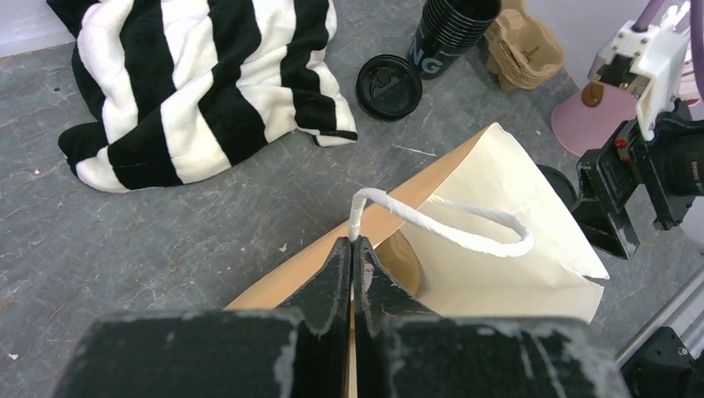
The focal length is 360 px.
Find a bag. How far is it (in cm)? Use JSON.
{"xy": [497, 176], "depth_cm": 22.3}
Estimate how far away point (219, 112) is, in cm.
40.7
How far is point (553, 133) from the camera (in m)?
0.599
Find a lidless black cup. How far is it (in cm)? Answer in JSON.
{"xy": [456, 20], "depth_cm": 44.0}
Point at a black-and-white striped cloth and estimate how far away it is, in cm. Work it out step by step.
Location: (203, 76)
Endpoints: (83, 96), (332, 76)
Span in pixels = √((332 − 83)² + (96 − 76)²) = 250 px
Physical span ≈ 29.0 cm
Depth = focal length × physical span / span in pixels = 360 × 29.0 / 250 = 41.8 cm
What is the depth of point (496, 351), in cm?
3.1
